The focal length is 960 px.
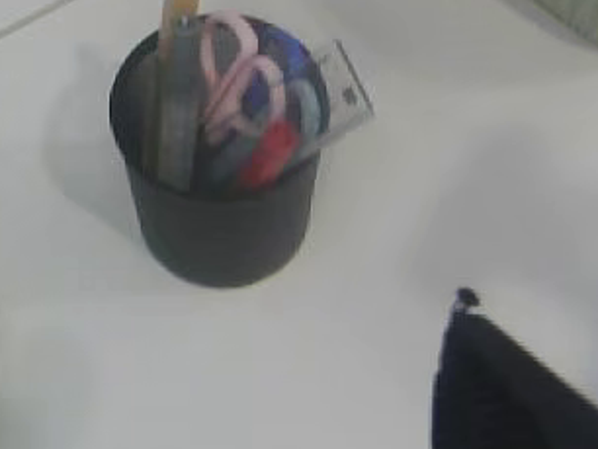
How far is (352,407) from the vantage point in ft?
1.37

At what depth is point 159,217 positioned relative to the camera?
0.38 metres

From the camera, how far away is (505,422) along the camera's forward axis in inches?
3.98

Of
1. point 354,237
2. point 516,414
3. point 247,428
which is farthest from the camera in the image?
point 354,237

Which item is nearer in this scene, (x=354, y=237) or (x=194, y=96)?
(x=194, y=96)

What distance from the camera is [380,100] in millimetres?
473

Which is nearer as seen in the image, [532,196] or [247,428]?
[247,428]

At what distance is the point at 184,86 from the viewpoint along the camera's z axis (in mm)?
359

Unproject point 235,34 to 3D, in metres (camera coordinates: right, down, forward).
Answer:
(-0.023, -0.071, 0.353)

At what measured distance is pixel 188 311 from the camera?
42.8 cm

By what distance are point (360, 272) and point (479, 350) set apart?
32.9cm

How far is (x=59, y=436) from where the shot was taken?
404mm

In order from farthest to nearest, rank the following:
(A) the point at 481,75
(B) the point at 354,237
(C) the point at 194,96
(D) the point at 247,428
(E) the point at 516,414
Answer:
(A) the point at 481,75
(B) the point at 354,237
(D) the point at 247,428
(C) the point at 194,96
(E) the point at 516,414

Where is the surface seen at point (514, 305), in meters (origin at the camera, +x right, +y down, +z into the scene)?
(0.093, 0.034, 0.439)

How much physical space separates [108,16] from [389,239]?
18.2 cm

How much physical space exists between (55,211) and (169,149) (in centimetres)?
10.4

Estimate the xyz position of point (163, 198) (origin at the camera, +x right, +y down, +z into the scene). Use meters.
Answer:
(-0.050, -0.009, 0.351)

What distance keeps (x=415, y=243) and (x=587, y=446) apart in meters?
0.35

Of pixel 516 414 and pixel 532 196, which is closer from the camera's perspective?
pixel 516 414

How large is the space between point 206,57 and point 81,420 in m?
0.16

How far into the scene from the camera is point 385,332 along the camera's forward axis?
430mm

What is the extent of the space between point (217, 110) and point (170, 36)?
3.4cm

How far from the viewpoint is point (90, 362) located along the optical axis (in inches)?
16.39
